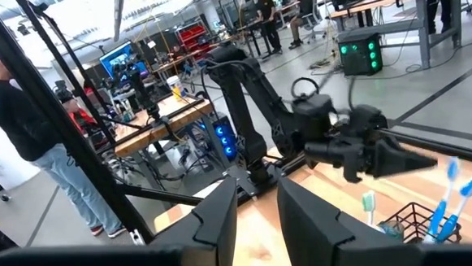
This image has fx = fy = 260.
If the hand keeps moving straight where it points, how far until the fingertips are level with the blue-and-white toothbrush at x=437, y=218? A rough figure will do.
About 23 centimeters.
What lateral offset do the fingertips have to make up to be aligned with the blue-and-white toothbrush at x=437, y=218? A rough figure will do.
Probably 29 centimeters right.
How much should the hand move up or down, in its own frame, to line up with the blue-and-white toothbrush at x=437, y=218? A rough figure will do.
Target offset 19 centimeters down.
